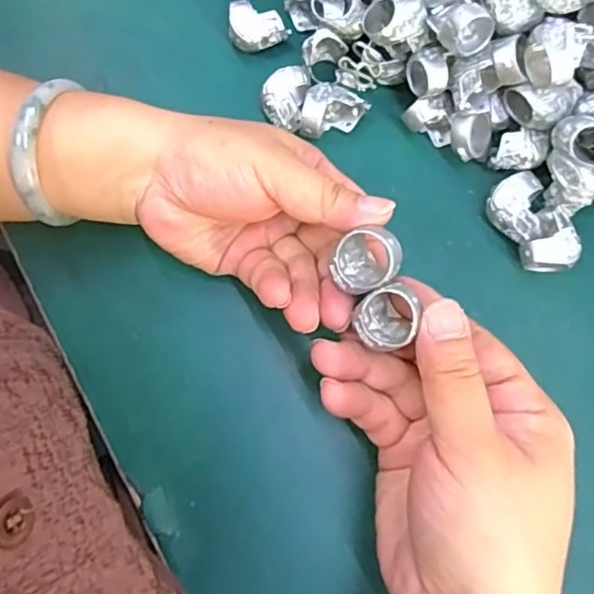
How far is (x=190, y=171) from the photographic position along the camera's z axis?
0.789ft

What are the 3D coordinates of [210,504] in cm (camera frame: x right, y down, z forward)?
(-3.9, 8.5, 29.0)

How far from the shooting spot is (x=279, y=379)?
302mm

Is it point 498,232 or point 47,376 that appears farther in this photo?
point 498,232

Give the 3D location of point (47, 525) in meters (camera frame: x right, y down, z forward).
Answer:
(-0.077, 0.066, 0.202)

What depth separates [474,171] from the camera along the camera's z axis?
32.0 centimetres

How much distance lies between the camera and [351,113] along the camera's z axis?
31.6 cm

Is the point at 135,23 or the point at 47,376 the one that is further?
the point at 135,23

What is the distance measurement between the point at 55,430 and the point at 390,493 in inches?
5.10

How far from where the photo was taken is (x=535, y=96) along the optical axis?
284 millimetres

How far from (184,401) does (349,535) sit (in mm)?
92

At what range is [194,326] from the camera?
30.0 cm

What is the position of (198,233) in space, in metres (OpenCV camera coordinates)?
(-0.044, -0.031, 0.266)

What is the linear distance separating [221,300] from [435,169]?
0.437 feet

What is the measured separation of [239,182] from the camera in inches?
9.35

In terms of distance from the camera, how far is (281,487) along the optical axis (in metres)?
0.293

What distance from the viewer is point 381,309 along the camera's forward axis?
263mm

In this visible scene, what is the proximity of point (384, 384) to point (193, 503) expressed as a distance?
0.103 meters

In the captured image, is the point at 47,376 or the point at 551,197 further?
the point at 551,197

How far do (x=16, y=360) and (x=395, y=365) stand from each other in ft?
0.480

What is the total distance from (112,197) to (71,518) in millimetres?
124
